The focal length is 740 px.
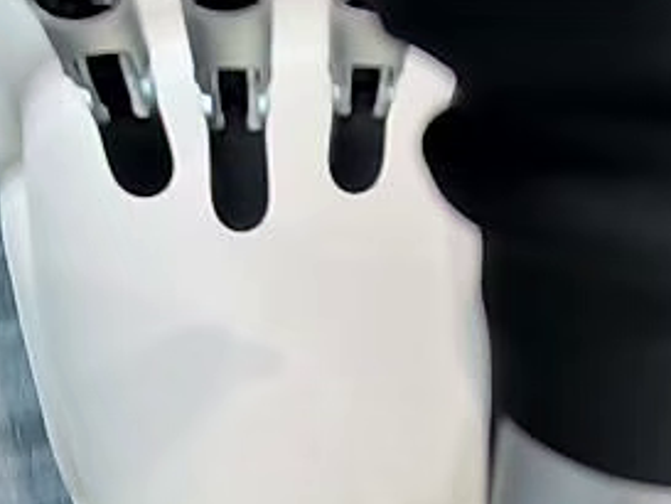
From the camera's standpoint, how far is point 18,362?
1.898ft

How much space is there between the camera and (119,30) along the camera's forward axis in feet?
0.44

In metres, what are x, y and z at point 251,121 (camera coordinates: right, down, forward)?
(-0.018, -0.028, 0.169)

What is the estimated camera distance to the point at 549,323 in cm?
6.5

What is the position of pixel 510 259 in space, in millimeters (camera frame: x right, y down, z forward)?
(15, 1, 66)

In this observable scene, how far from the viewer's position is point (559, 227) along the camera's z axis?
0.06 meters

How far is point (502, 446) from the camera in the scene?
76mm

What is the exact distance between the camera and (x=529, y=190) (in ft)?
0.20

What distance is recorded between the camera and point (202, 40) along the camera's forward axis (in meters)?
0.15

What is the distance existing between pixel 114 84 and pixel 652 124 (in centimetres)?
11.3

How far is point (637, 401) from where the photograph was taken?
6.2 centimetres

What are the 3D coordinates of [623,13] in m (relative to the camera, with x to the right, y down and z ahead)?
(0.020, -0.016, 0.054)

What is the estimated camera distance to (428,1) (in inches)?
2.52
